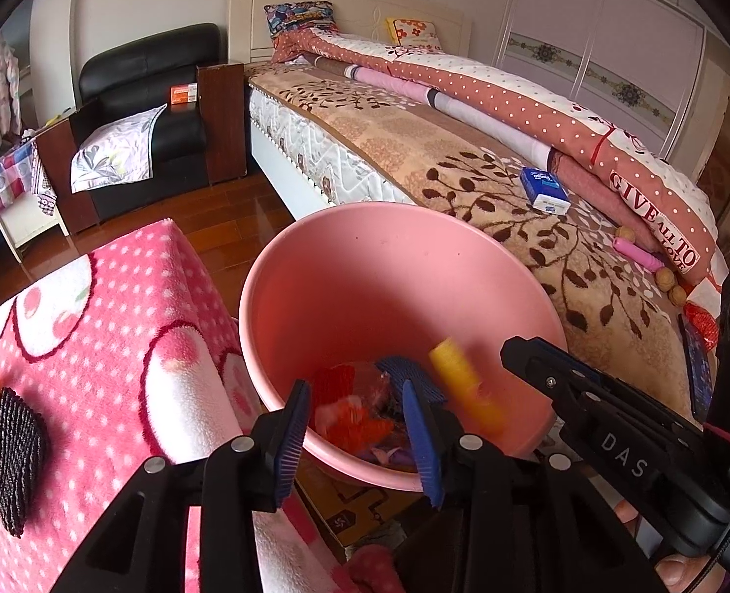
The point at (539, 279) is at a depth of 27.8 cm.
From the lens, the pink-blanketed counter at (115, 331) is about 16.5 cm away.
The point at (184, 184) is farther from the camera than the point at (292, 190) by 20.2 cm.
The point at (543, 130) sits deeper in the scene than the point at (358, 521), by 10.6 cm.
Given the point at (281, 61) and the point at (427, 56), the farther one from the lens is the point at (281, 61).
